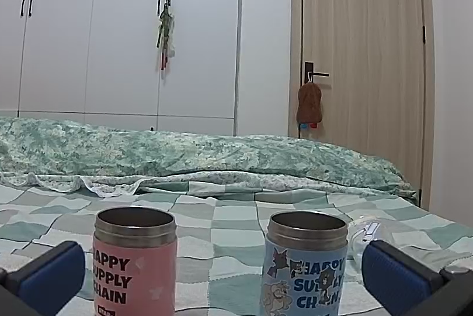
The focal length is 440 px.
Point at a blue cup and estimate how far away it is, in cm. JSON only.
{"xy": [306, 243], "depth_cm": 37.4}
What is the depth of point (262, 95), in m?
2.425
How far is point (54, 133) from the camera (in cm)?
139.3
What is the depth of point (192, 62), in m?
2.410
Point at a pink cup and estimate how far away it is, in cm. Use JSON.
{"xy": [134, 241], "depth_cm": 36.6}
